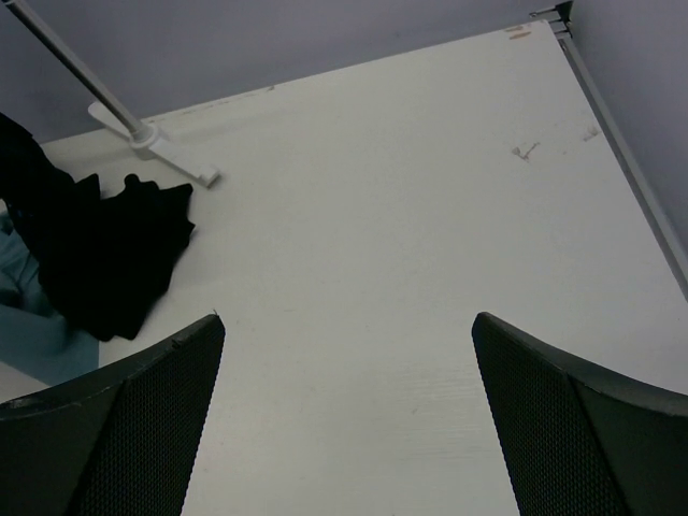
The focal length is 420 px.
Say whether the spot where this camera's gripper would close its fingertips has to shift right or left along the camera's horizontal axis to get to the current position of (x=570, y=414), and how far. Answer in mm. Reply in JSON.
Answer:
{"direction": "right", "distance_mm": 46}

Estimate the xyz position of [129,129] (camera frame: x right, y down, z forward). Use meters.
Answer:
(-0.354, -0.215, 0.665)

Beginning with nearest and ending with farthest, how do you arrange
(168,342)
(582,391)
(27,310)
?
(582,391)
(168,342)
(27,310)

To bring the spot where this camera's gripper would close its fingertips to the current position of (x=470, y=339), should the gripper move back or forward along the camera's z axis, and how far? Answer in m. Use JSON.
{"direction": "forward", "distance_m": 0.277}

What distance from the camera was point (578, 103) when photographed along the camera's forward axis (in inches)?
21.32

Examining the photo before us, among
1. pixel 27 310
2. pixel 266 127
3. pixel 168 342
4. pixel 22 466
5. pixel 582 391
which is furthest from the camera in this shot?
pixel 266 127

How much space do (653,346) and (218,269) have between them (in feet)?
1.585

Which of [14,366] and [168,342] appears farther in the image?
[14,366]

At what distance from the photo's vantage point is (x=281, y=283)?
51.4 centimetres

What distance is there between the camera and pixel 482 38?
650 mm

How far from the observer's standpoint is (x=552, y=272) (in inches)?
17.32

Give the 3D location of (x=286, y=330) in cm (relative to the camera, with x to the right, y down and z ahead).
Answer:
(-7.5, 7.5, 48.1)

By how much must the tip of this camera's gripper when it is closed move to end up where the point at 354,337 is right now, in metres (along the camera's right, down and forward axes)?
(0.003, 0.060, 0.308)

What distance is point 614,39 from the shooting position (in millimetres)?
548

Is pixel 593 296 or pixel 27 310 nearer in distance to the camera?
pixel 593 296

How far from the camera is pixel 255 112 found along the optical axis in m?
0.693

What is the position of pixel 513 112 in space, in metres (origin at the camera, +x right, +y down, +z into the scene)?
(0.215, -0.203, 0.561)

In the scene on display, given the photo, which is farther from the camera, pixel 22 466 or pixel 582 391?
pixel 582 391

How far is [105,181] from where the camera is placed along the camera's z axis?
27.48 inches

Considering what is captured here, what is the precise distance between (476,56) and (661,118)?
0.891 feet

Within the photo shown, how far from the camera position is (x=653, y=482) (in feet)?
0.207

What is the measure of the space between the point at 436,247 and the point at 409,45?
0.402 meters

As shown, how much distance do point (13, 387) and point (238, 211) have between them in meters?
0.361

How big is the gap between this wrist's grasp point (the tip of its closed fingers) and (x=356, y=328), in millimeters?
317

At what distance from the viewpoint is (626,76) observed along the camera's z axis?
0.532m

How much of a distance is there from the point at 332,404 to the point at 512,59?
0.540 meters

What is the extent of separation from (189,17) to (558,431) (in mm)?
764
